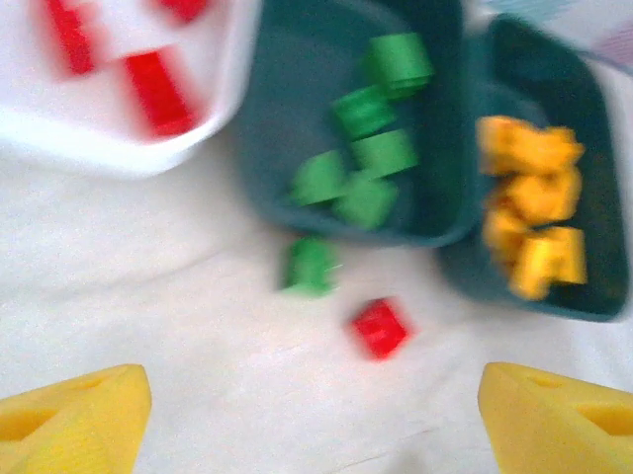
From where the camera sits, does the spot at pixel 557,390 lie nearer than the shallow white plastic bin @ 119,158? yes
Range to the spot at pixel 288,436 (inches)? 9.4
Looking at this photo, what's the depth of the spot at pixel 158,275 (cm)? 23.1
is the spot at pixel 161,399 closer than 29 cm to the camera yes
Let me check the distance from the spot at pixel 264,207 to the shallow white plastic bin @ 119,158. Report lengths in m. 0.079
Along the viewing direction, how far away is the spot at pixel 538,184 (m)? 0.332
